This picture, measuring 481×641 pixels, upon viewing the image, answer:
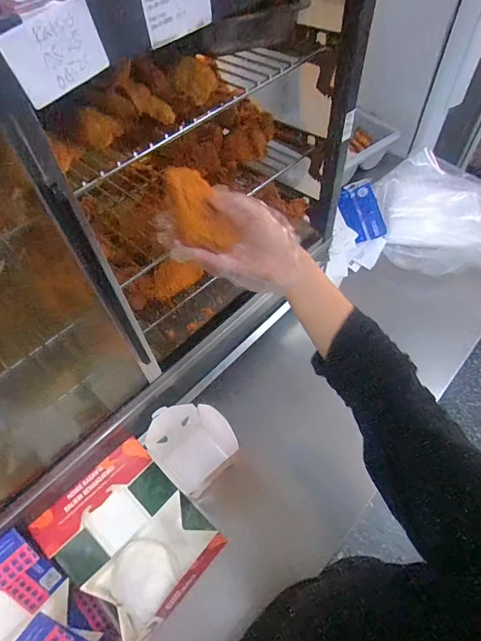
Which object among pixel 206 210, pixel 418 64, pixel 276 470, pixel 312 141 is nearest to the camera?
pixel 206 210

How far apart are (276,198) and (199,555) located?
559 mm

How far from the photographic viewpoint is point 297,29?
480mm

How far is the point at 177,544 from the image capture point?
574 mm

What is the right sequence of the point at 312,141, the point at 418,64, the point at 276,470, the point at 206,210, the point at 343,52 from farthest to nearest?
1. the point at 418,64
2. the point at 276,470
3. the point at 312,141
4. the point at 343,52
5. the point at 206,210

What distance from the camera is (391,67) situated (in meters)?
0.94

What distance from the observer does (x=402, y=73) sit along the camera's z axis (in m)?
0.93

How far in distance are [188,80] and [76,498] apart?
1.815 ft

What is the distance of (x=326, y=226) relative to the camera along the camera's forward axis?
0.68 metres

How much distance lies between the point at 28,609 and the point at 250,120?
2.384 feet

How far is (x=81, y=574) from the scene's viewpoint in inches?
20.57

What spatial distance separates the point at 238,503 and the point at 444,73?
3.386 feet

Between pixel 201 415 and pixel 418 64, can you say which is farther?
pixel 418 64

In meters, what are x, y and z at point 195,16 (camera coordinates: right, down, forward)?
(-0.033, -0.224, 0.279)

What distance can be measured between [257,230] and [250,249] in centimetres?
2.3

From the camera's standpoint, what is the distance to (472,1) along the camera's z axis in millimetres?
742

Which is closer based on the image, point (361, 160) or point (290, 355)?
point (290, 355)

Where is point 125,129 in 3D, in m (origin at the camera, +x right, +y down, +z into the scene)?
(-0.113, -0.189, 0.374)

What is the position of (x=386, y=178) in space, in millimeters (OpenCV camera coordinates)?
(384, -373, 991)

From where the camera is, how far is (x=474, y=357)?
1.58 metres

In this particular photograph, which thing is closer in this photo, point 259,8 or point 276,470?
point 259,8

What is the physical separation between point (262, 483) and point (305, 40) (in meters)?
0.69

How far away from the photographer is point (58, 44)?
229mm
